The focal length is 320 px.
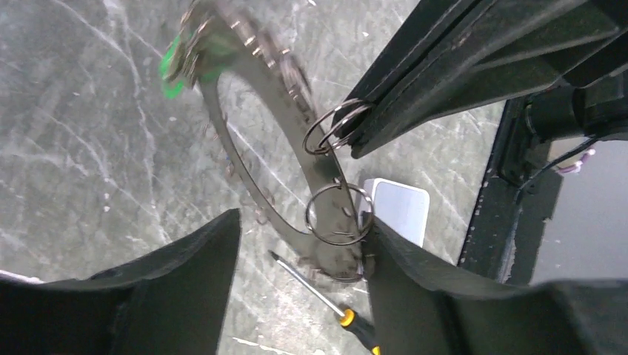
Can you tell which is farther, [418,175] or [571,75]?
[418,175]

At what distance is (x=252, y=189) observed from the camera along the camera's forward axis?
30.4cm

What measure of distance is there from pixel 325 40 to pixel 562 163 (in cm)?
37.1

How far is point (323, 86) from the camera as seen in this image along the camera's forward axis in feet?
1.095

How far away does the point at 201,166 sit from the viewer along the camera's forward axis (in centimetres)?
29.0

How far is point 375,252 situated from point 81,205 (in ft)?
0.869

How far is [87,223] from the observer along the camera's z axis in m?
0.259

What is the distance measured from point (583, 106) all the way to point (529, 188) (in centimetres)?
11.2

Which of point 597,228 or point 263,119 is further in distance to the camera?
point 597,228

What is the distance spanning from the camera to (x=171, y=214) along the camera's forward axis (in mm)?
280

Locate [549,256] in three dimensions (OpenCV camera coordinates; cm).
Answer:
(31.8, 10.3, 42.6)

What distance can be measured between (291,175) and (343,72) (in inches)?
4.97

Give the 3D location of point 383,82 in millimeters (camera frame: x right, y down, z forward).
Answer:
(18, -25, 82)

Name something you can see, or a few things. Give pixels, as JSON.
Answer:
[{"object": "keyring", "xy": [323, 166]}]

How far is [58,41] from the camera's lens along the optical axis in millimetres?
259

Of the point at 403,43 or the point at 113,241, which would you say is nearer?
the point at 403,43

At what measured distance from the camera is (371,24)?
14.08 inches

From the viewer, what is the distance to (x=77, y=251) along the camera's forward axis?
25.6 cm
